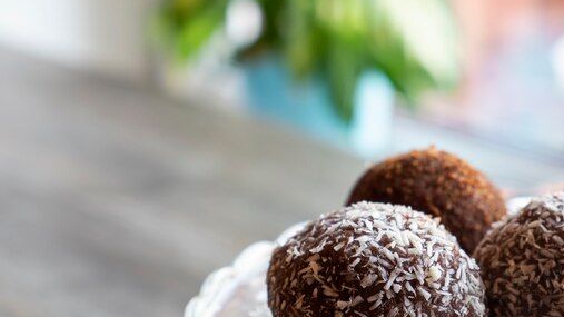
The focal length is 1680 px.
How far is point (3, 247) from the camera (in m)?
0.736
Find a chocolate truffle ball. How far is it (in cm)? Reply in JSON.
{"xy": [374, 296], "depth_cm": 47.5}
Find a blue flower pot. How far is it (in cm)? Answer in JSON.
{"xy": [319, 107], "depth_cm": 144.4}
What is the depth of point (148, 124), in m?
0.947
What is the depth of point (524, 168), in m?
1.197
